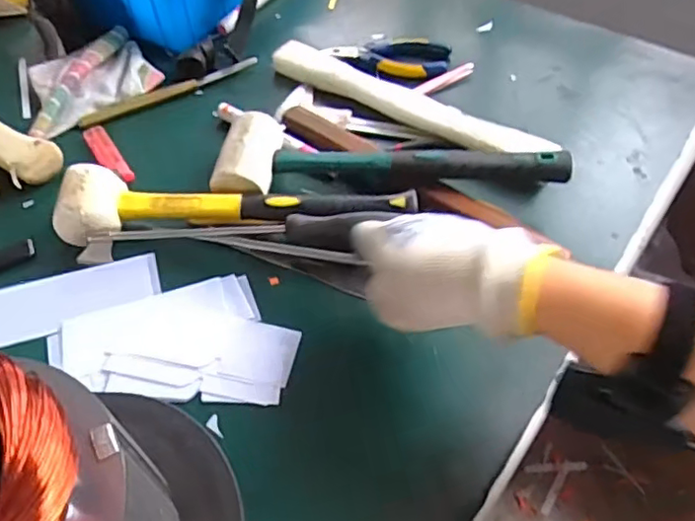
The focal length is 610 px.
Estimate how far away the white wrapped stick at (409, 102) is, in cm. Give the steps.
Edge pixels: (277, 48), (542, 152)
Real span ≈ 26.9 cm
Span in pixels = √((542 − 277)² + (152 − 48)²) = 285 px
Depth = focal length × real span ÷ span in pixels = 610 × 26.9 ÷ 285 = 57.6 cm
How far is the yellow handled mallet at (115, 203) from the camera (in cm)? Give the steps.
Edge pixels: (54, 205), (417, 205)
Real span ≈ 28.3 cm
Span in pixels = 417 − 54 = 363 px
Depth = focal length × real span ÷ span in pixels = 610 × 28.3 ÷ 363 = 47.6 cm
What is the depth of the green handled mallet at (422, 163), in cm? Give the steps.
Edge pixels: (271, 163), (570, 176)
Real span ≈ 24.9 cm
Span in pixels = √((570 − 271)² + (176 − 163)²) = 299 px
Depth = focal length × real span ÷ span in pixels = 610 × 24.9 ÷ 299 = 50.8 cm
